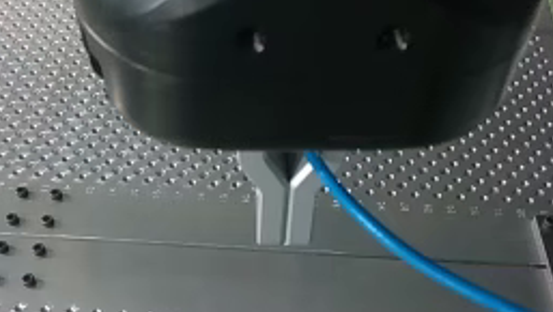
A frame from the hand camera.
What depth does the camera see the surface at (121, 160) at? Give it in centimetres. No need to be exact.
60 cm.

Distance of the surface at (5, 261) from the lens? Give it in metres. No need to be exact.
0.51 m.

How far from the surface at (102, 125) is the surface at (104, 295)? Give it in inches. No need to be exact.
8 in.

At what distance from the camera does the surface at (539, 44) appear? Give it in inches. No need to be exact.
30 in.

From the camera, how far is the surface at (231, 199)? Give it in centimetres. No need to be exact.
57 cm.

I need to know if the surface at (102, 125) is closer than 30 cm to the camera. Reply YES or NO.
NO.

